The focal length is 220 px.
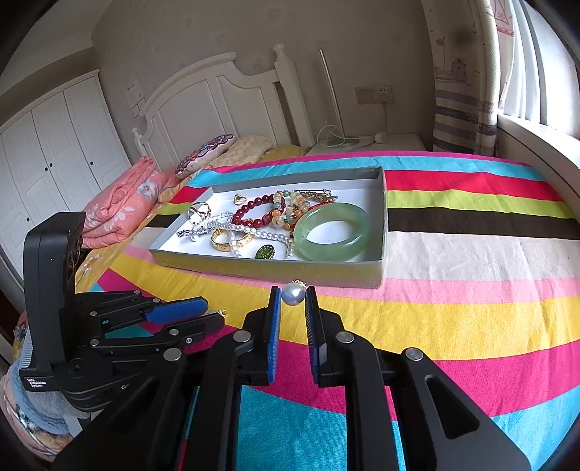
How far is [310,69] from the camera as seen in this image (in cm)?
82.4

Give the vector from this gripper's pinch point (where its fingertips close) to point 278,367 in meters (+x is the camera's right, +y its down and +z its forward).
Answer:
(-0.010, 0.052, 0.006)

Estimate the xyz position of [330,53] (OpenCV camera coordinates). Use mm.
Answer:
(174, -842, 735)

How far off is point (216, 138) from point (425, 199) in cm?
108.6

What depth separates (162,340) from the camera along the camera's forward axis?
0.118 m

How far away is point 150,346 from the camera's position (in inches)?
4.24

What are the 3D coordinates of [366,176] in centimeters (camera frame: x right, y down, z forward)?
(9.6, -8.2, 26.9)

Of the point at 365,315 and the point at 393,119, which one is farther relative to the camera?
the point at 393,119

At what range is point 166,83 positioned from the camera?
1.009m

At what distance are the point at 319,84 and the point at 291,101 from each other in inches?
6.34

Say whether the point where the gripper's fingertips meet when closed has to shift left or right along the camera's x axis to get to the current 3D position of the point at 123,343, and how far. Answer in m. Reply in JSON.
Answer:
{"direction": "left", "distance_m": 0.106}

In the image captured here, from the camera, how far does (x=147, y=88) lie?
1.140 meters

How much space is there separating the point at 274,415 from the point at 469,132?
811mm

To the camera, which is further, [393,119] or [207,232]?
[393,119]

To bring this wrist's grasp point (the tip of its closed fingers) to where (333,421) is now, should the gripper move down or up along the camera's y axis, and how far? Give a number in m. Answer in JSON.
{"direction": "down", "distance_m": 0.070}

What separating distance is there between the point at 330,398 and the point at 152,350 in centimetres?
11.4

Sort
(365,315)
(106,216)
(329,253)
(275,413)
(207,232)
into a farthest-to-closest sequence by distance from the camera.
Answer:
1. (106,216)
2. (207,232)
3. (329,253)
4. (365,315)
5. (275,413)

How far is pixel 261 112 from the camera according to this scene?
1.024m

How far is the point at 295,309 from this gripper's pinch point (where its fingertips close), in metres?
0.046

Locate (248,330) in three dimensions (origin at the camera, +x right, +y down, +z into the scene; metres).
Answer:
(-0.017, 0.036, 0.081)

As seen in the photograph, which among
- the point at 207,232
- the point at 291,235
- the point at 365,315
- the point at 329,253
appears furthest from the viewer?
the point at 207,232

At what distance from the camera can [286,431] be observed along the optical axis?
0.098m

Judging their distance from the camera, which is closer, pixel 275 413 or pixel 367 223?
pixel 275 413

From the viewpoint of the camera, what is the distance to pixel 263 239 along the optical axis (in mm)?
253

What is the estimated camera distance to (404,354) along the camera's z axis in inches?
2.53

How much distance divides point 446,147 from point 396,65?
1.535 ft

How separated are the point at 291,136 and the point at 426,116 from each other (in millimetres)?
687
